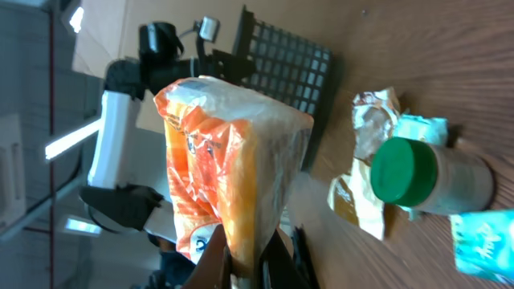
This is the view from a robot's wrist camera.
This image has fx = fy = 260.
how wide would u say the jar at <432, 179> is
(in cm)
6.1 cm
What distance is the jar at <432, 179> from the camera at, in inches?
8.8 in
